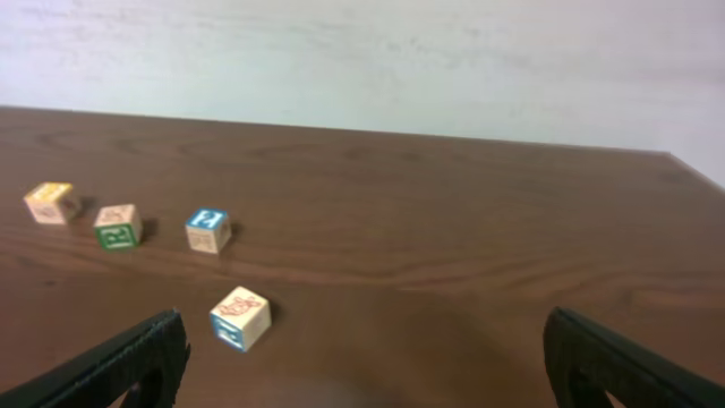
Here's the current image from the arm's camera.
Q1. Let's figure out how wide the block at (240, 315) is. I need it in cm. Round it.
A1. 4 cm

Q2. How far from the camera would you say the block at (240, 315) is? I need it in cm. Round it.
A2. 26 cm

